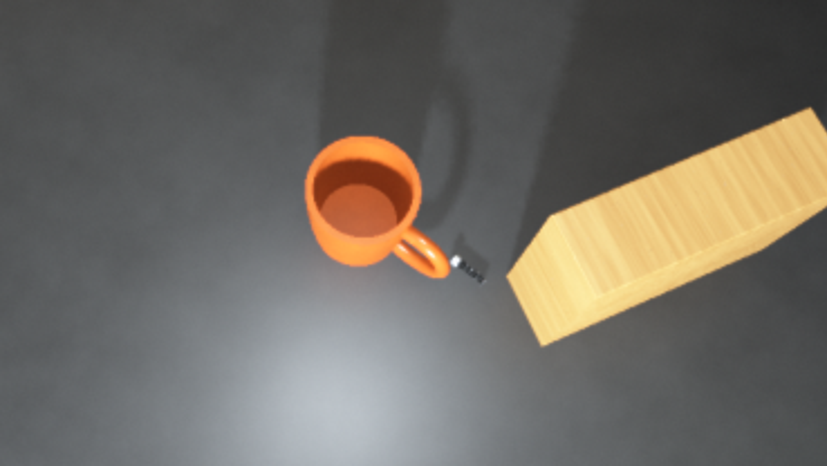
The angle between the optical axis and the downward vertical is 18°.
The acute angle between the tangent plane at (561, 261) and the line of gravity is 1°.
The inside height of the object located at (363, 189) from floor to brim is 6 cm.
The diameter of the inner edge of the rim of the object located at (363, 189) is 6 cm.
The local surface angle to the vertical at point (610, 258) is 90°.
